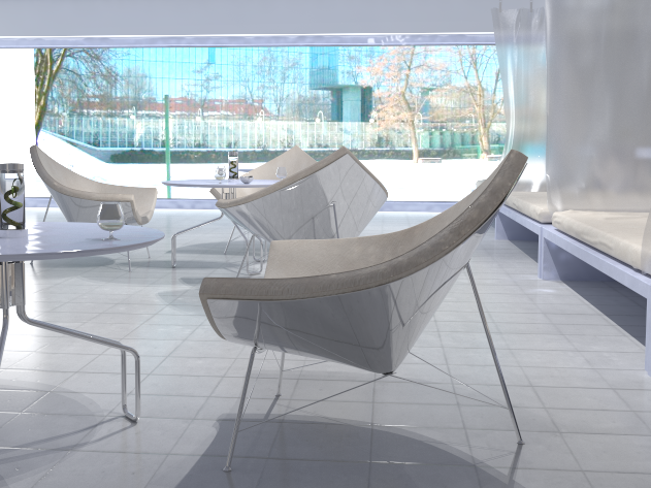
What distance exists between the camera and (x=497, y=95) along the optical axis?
11890 mm

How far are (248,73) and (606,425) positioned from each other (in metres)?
10.1

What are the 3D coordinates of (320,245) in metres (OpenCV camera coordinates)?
(-0.02, 0.00, 2.83)

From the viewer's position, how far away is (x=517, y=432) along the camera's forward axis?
240 centimetres

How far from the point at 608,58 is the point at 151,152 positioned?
8117 millimetres

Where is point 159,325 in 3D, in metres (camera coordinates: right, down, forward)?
(-0.70, 0.34, 3.86)

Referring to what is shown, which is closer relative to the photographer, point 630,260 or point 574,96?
point 630,260

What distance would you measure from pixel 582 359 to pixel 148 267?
10.1ft

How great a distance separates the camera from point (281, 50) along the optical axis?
12.0 m

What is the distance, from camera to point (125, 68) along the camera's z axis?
12.2m

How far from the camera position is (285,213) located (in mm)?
4606

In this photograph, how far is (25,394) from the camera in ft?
9.15

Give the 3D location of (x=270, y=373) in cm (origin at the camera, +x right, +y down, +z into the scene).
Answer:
(-18, 44, 308)

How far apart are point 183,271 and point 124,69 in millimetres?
7397

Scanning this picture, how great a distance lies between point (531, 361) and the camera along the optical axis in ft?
10.8

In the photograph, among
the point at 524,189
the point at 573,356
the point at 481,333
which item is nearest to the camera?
the point at 573,356

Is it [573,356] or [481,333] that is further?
[481,333]

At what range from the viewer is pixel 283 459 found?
225cm

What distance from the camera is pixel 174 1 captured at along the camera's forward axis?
10272mm

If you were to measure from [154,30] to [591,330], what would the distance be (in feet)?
25.2

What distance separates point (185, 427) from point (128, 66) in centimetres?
1035

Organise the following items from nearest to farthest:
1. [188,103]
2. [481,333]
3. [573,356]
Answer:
[573,356]
[481,333]
[188,103]
